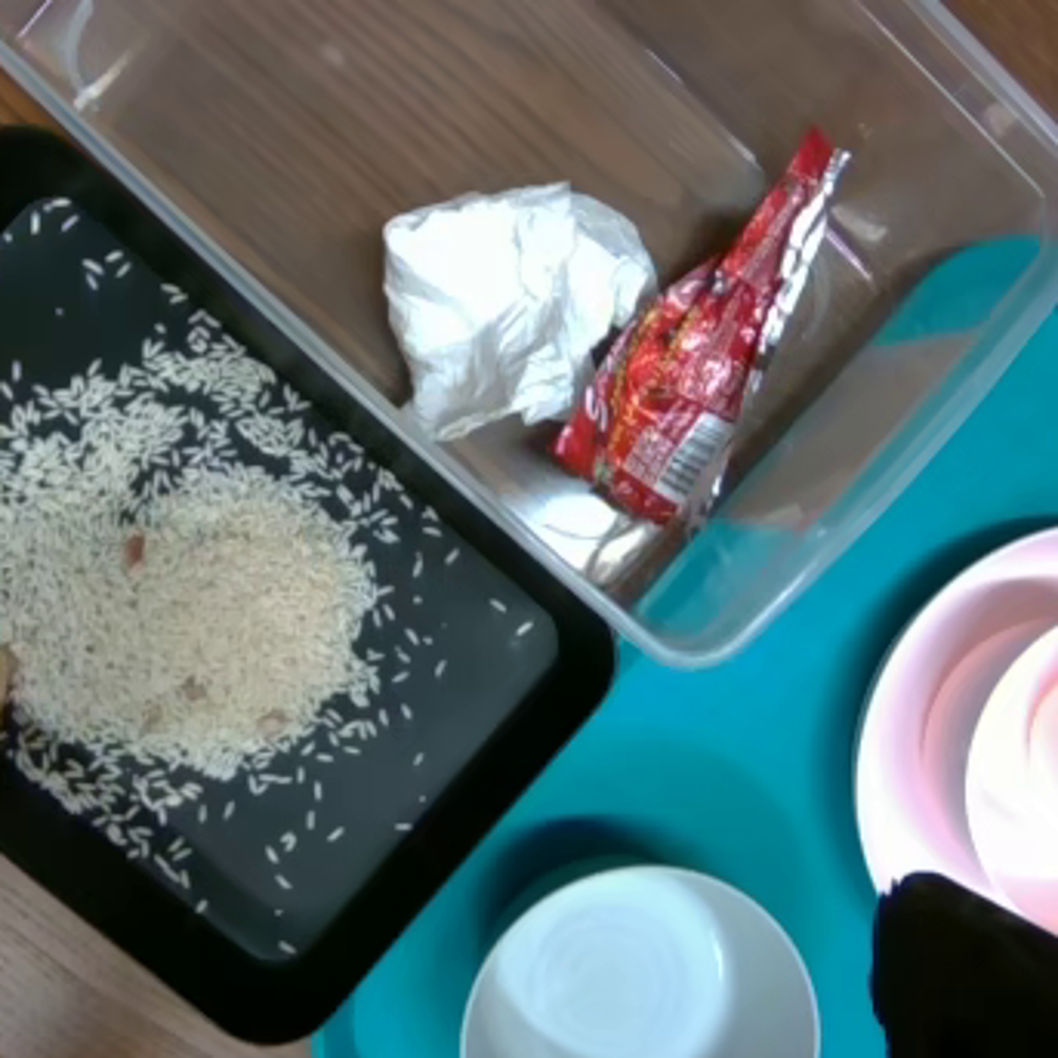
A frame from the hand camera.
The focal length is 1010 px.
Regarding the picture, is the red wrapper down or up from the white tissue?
down
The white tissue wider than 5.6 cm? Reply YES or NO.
YES
